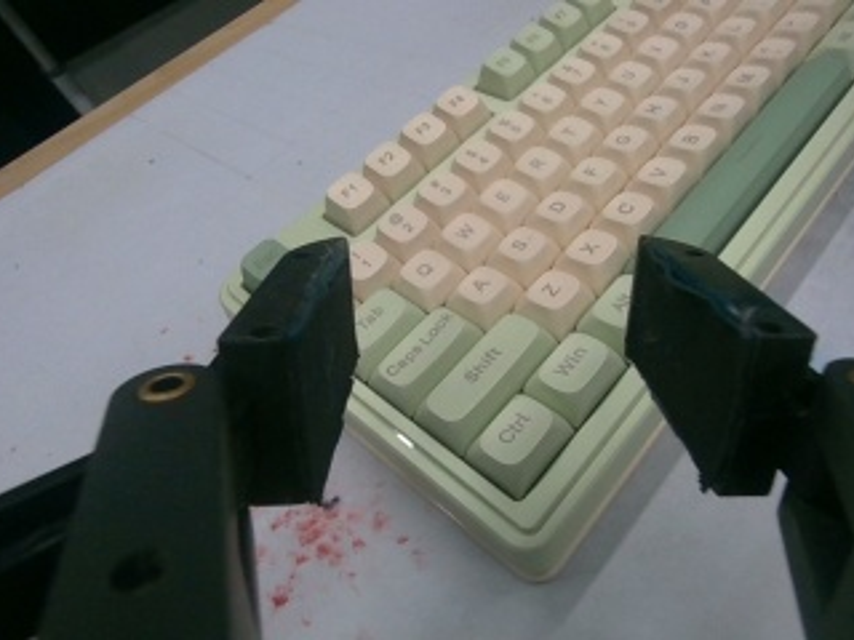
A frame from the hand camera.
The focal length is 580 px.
How far does the camera sit from the green space bar in centimetres?
17.1 centimeters
How broad is the Ctrl key in centimetres?
1.7 centimeters
Distance between the keyboard at <671, 118> and the Ctrl key at <519, 446> please
Use centimetres.
13.1 centimeters
